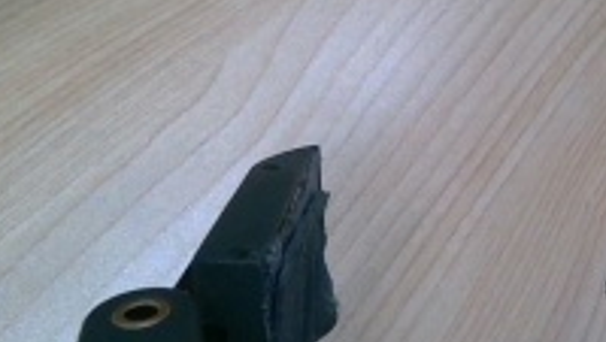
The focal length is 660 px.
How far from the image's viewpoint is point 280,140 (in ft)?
0.564

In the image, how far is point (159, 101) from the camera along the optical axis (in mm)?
173

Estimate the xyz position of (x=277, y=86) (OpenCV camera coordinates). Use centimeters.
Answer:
(-0.6, -2.2, 17.9)

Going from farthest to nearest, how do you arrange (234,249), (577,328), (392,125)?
(392,125) → (577,328) → (234,249)

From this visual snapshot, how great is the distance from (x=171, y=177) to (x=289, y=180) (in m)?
0.074

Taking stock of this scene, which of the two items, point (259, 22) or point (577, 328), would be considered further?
point (259, 22)

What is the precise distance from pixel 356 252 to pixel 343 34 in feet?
0.214

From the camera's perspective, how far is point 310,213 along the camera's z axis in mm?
95

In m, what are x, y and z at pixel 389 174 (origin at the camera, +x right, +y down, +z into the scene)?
(0.023, 0.001, 0.171)

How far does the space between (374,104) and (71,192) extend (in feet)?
0.256

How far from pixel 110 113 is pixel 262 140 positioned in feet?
0.121

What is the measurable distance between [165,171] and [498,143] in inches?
3.48

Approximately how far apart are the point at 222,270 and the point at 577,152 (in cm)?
13.7

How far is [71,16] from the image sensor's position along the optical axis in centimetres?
18.2

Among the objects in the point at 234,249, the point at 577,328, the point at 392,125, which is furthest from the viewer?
the point at 392,125

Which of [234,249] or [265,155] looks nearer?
[234,249]

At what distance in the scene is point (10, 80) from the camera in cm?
17.2

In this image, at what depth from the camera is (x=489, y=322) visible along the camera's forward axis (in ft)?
0.510

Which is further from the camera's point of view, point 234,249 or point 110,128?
point 110,128

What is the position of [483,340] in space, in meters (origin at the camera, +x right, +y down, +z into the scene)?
(0.044, 0.041, 0.153)

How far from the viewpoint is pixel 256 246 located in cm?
7.8

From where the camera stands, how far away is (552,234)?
0.168 m

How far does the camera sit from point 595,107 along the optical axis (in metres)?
0.188
